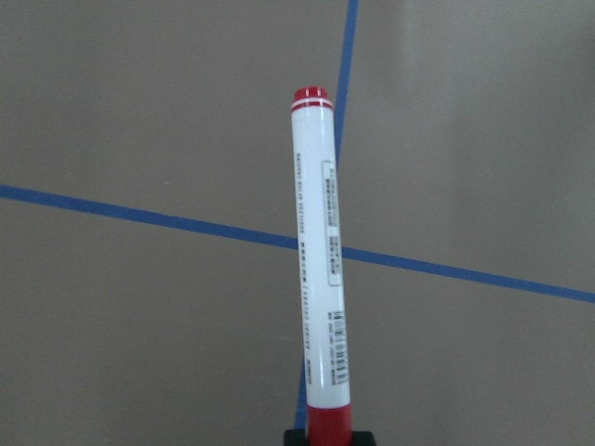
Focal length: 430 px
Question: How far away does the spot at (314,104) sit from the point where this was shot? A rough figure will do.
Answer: Approximately 15 centimetres

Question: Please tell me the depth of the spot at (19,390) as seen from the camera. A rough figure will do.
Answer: Approximately 31 centimetres

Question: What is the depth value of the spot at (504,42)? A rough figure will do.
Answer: Approximately 46 centimetres

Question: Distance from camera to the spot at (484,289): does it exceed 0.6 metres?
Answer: Nope

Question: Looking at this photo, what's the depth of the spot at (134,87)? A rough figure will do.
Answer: Approximately 36 centimetres

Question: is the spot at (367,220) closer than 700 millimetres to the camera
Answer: Yep

